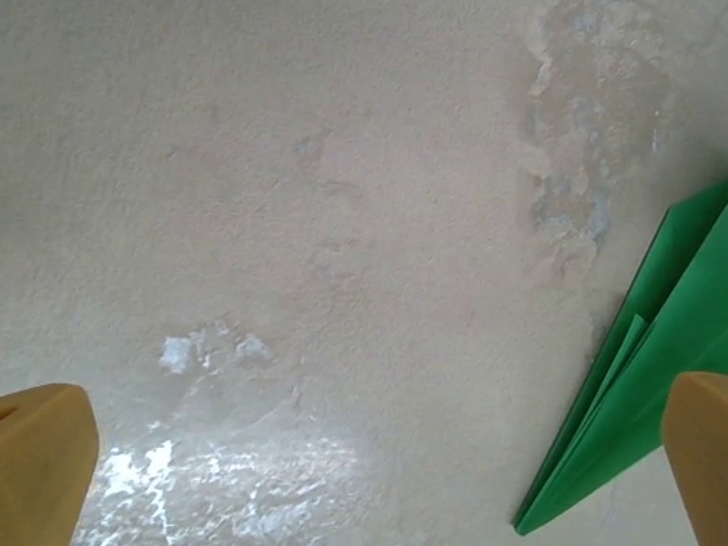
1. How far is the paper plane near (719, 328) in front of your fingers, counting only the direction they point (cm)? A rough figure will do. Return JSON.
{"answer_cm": 14}
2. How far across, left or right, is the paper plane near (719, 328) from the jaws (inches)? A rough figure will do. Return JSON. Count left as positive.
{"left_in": -6}
